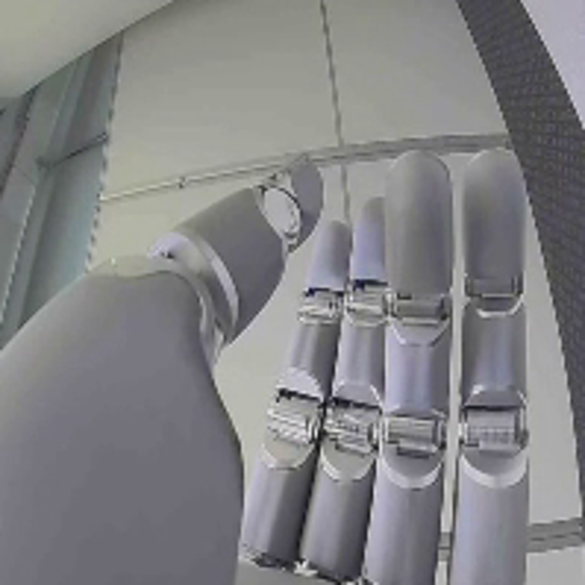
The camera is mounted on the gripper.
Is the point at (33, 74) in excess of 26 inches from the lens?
Yes
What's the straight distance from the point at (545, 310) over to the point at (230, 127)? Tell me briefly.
The distance from the point at (545, 310) to the point at (230, 127) is 1098 millimeters.
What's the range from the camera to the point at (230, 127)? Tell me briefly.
The distance from the camera to the point at (230, 127) is 1383 millimeters.
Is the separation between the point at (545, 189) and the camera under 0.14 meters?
No
